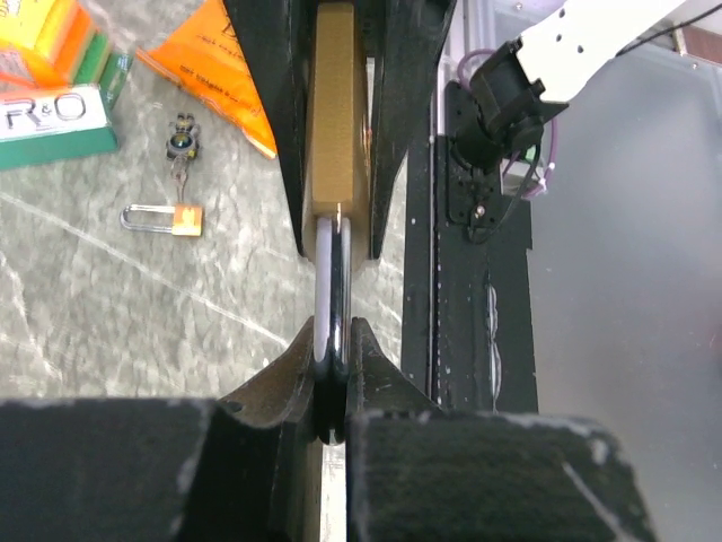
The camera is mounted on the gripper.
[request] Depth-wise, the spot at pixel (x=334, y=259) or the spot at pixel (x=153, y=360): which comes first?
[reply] Closer: the spot at pixel (x=334, y=259)
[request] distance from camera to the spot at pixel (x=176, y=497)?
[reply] Roughly 3.1 cm from the viewpoint.
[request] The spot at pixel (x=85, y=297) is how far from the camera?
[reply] 38.8 cm.
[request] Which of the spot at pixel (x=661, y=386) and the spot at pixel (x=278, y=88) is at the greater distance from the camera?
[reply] That's the spot at pixel (x=661, y=386).
